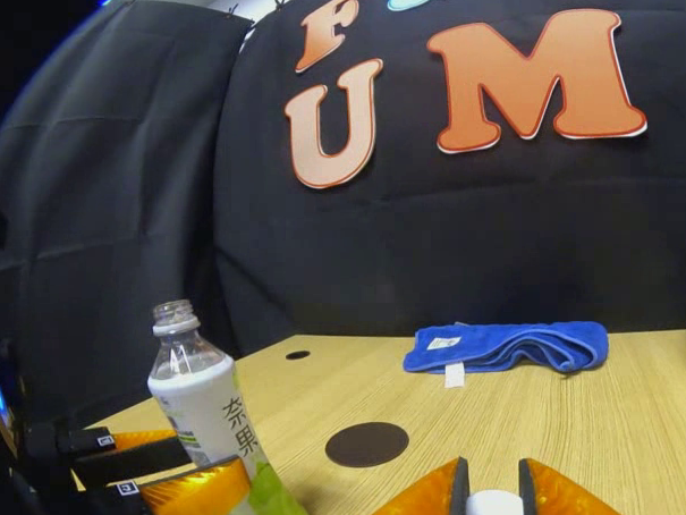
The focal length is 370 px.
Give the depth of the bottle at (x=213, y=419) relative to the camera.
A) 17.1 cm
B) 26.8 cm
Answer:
A)
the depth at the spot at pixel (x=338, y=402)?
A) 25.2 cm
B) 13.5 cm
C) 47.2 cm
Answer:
C)
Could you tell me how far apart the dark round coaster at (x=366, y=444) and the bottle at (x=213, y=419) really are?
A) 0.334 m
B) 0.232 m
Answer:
B)
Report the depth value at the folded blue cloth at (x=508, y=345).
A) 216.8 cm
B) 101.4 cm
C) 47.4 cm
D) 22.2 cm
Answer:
C)
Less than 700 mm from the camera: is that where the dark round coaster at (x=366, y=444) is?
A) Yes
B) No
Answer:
A)
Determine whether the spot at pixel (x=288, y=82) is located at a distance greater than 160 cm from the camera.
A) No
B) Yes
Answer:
A)
